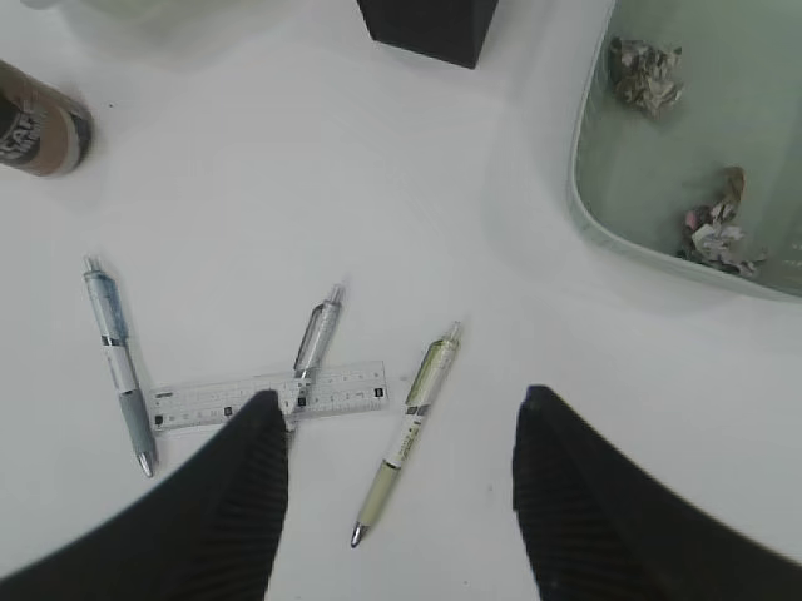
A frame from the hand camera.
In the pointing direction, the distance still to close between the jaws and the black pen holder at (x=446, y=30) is 11.0 inches.
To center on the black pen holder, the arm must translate right.
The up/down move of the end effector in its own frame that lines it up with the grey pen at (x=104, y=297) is 4.2 inches down.
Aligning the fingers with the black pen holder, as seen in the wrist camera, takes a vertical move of 2.2 inches up.
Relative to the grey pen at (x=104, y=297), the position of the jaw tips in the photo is lower.
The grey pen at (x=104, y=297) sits 13.5 inches from the gripper's fingertips.
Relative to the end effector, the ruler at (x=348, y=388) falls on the left.
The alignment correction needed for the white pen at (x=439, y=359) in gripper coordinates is 1.1 inches right and 5.0 inches down.
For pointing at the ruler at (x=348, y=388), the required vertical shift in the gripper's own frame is down.
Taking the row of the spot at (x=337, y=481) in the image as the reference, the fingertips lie above it.
